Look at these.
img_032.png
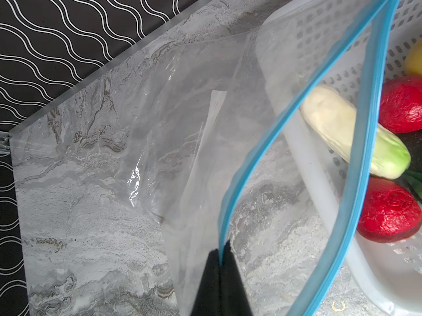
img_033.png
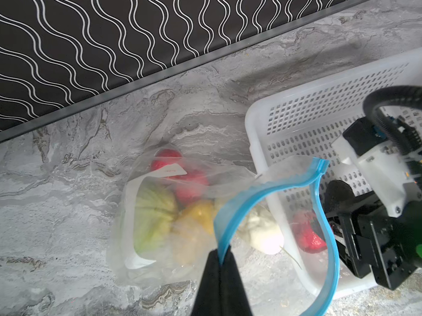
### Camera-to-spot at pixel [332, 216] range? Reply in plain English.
Roughly 23.0 cm.

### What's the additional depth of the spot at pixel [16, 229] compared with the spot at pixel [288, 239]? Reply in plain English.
The spot at pixel [16, 229] sits 14.4 cm further back.

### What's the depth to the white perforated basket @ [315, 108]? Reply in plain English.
Approximately 35.3 cm.

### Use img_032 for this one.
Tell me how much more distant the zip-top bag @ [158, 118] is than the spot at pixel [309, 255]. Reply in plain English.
9.7 cm, approximately.

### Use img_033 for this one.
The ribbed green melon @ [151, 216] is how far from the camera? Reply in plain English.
Roughly 31.1 cm.

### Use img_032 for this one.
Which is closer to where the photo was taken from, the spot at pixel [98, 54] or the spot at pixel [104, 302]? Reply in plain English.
The spot at pixel [104, 302] is closest.

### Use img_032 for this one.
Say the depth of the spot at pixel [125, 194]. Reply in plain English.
35.1 cm.

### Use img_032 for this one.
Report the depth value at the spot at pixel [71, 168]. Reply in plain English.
I'd estimate 39.7 cm.

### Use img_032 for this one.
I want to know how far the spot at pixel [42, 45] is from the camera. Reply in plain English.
Close to 36.5 cm.

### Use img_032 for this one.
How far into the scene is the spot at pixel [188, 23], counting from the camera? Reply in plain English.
Roughly 35.5 cm.

